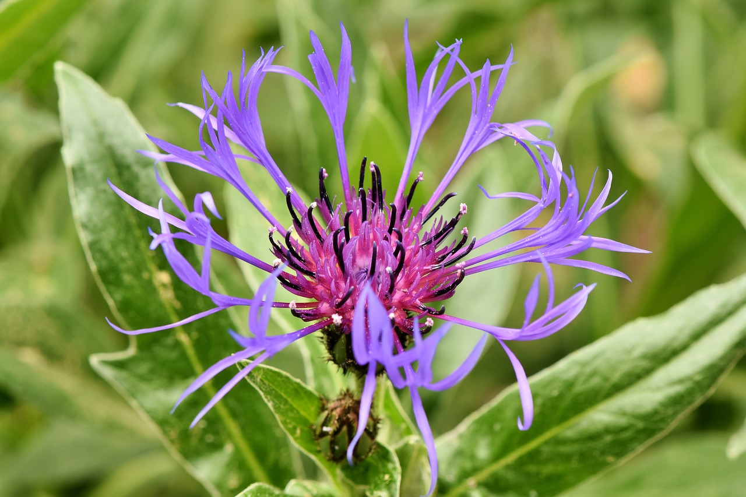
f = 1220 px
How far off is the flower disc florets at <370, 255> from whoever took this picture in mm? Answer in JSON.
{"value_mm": 137}
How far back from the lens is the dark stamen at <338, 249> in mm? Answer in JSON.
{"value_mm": 135}
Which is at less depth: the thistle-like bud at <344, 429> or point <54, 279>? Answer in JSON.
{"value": "thistle-like bud at <344, 429>"}
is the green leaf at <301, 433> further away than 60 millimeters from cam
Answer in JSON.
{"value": true}
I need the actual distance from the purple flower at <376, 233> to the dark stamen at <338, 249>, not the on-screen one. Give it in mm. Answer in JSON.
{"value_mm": 5}
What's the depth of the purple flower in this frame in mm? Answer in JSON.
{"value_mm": 138}
